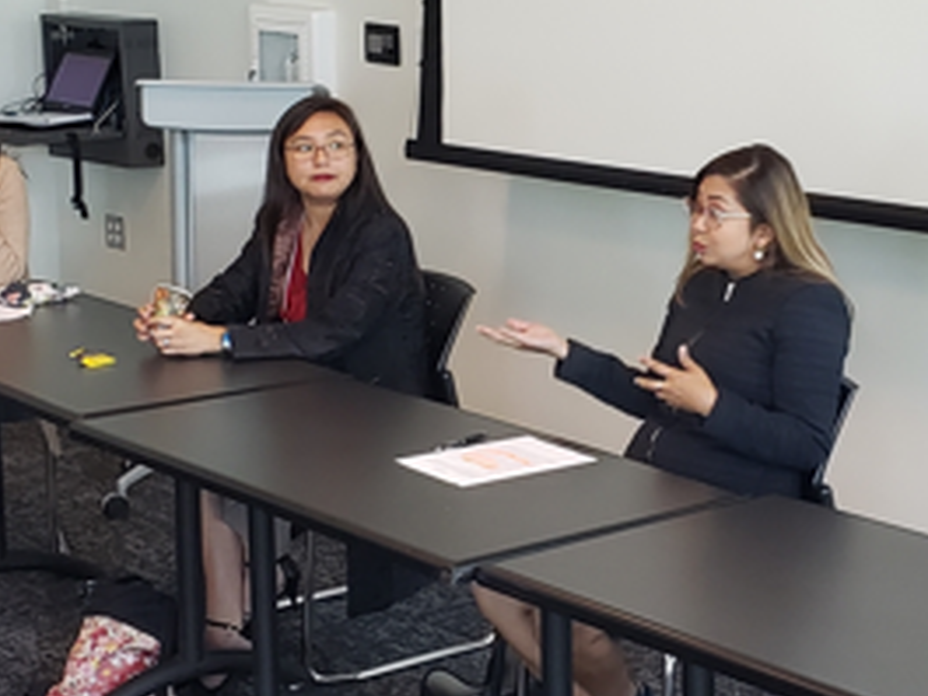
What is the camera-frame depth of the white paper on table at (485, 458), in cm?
317.8
